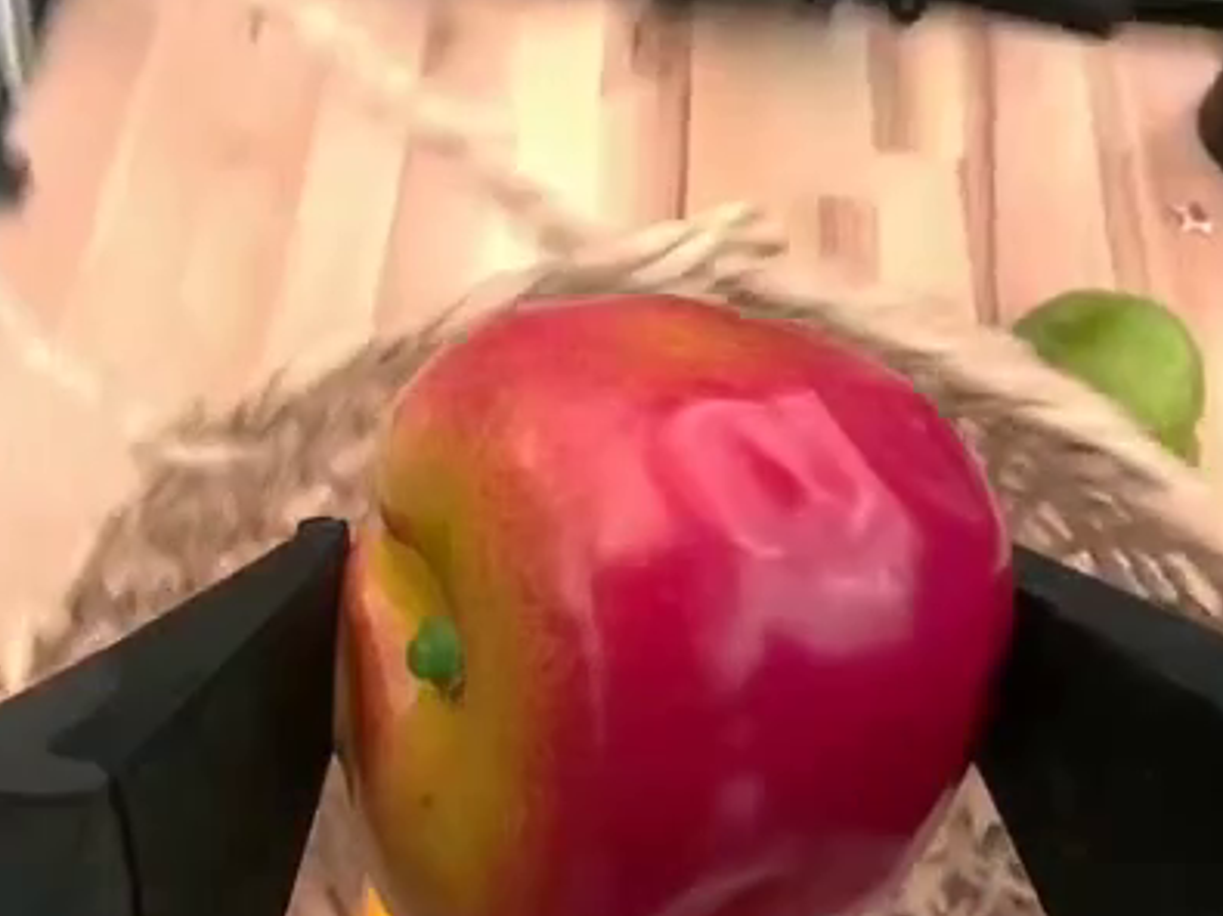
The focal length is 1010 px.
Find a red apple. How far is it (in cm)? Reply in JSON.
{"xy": [679, 583], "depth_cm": 7.4}
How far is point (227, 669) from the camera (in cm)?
7.0
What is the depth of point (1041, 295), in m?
0.469
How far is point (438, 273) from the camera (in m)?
0.460
